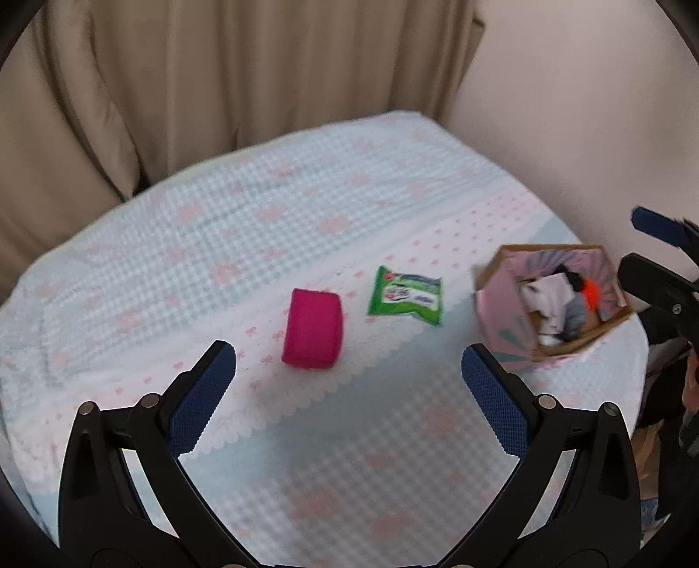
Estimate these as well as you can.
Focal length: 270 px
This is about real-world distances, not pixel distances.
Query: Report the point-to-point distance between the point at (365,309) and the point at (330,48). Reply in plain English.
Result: Around 630 mm.
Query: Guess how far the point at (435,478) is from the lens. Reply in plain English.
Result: Roughly 242 mm from the viewpoint.
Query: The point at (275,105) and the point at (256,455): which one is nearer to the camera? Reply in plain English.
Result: The point at (256,455) is closer to the camera.
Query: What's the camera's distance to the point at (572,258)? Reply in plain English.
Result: It's roughly 377 mm from the lens.
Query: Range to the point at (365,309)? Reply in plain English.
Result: Approximately 374 mm.
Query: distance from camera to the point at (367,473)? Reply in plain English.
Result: That's 247 mm.
